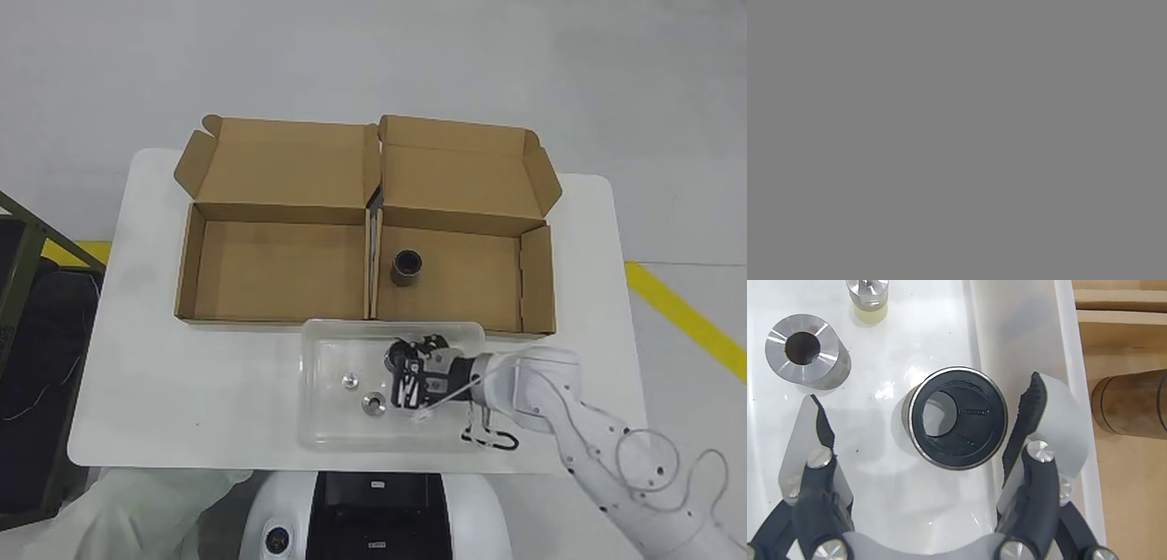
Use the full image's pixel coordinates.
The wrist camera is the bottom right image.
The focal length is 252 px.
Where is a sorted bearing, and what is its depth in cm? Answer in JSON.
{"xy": [1163, 405], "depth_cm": 15.3}
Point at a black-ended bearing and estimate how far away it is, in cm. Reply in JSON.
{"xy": [953, 424], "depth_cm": 19.4}
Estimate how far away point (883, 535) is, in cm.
18.3
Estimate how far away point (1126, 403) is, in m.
0.180
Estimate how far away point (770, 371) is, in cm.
17.8
